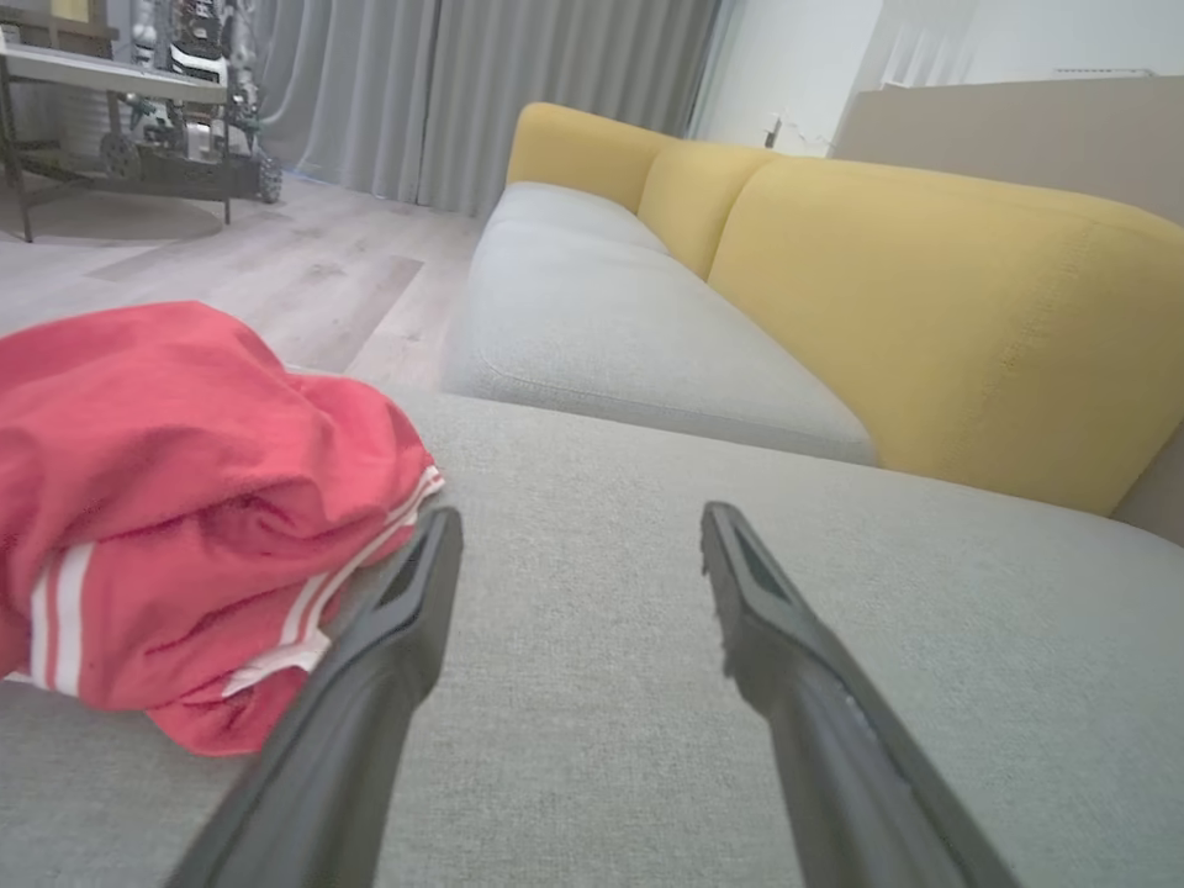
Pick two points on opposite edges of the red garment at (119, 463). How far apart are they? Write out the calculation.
True size ≈ 15.8 cm
Edges: (49, 688), (169, 304)
Apparent size = √((169 − 49)² + (688 − 304)²) = 402 px
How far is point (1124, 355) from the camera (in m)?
0.646
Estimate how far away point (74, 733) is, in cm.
20.3
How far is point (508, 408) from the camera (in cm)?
49.1
